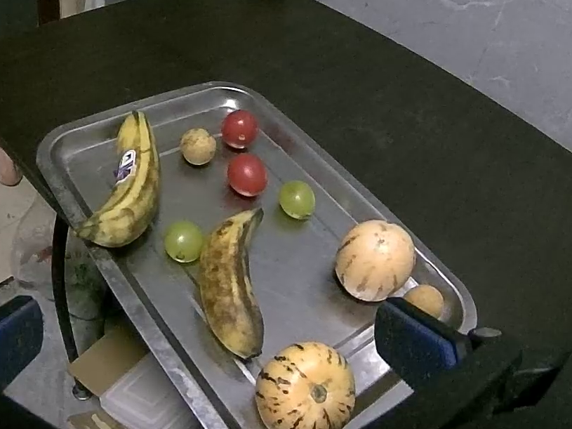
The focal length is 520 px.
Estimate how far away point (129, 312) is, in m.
0.292
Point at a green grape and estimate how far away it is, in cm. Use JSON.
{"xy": [295, 196], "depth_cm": 37.5}
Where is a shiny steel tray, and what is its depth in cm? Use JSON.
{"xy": [302, 301], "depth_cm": 33.1}
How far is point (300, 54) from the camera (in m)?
0.574
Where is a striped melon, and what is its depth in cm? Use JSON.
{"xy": [307, 390], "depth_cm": 23.7}
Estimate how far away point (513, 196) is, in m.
0.440
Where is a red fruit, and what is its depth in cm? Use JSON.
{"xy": [244, 171], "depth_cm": 38.2}
